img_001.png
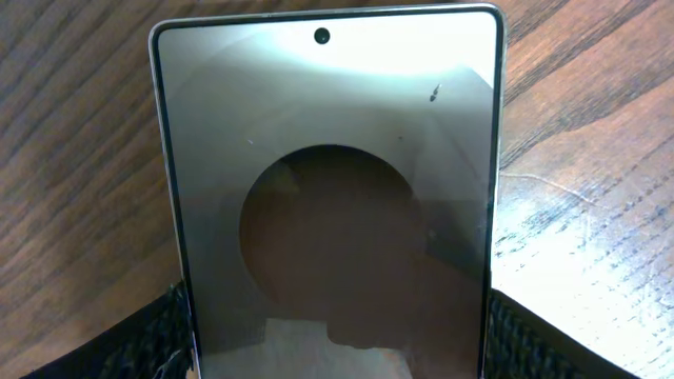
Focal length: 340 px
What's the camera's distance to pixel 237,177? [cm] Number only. 7.5
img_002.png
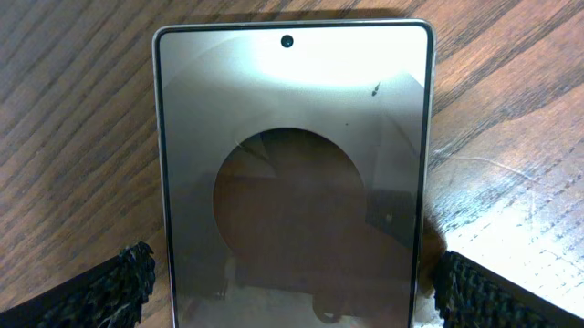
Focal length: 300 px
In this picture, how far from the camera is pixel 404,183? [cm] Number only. 8.5
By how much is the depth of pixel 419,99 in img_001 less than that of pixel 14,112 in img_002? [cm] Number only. 2.7
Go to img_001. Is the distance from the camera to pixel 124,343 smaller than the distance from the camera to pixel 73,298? Yes.
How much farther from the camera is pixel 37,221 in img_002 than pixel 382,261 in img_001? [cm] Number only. 2.2
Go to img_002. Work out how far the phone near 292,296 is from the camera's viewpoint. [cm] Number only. 9.4
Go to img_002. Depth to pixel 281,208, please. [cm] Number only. 9.1
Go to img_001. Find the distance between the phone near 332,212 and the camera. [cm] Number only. 7.8
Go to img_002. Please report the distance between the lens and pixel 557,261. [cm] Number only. 9.1
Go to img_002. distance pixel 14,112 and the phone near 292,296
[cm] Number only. 10.9
